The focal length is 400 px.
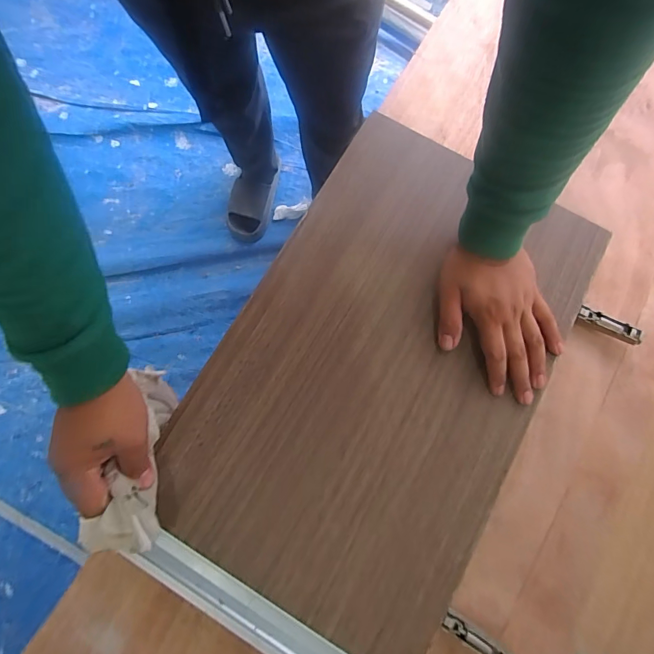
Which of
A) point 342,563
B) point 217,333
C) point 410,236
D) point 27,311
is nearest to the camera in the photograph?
point 27,311

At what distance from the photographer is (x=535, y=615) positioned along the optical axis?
16.46 inches

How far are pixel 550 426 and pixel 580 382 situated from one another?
6.2 centimetres

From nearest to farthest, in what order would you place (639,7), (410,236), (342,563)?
(639,7) → (342,563) → (410,236)

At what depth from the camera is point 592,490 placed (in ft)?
1.410

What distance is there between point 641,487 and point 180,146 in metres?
1.250

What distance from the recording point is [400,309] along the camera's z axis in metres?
0.428

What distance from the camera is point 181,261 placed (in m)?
1.085

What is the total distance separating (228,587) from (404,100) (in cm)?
57.3

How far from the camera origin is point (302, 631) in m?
0.392

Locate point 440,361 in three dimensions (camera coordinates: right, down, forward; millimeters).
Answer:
(122, 34, 421)

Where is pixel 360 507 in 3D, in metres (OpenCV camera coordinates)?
(0.034, 0.172, 0.404)

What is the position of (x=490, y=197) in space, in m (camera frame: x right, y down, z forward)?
(0.144, -0.114, 0.328)

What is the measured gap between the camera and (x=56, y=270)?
0.292 m

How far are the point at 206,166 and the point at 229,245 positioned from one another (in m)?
0.246

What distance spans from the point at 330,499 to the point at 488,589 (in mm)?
189

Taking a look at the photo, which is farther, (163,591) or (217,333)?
(217,333)

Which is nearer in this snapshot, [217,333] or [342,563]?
[342,563]

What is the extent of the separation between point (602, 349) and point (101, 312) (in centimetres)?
52.1

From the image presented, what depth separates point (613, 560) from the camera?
0.432 meters

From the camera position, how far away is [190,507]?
40.7 cm

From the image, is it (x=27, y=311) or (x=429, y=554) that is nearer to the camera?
(x=27, y=311)

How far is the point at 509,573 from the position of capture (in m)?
0.422
